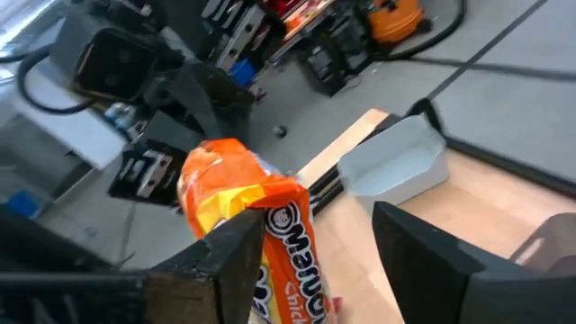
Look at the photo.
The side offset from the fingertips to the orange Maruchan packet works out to 3.5 centimeters to the left.
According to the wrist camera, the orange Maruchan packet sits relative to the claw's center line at 0.8 centimeters up.
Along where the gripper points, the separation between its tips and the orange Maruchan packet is 0.9 centimeters.
